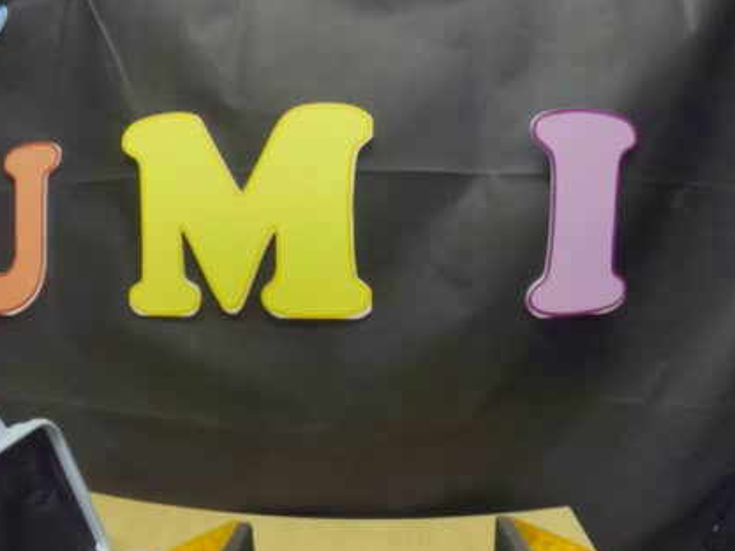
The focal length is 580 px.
Find the depth of the spot at pixel (549, 289). (Unit: centimetres) A rough figure will do.
=> 71cm
Give me the depth of the spot at pixel (660, 189). (Unit: centimetres) A rough figure will do.
=> 70cm
From the camera, how far is the cloth wall at (392, 416)? (Unit: centimetres) A rough figure will do.
=> 77cm
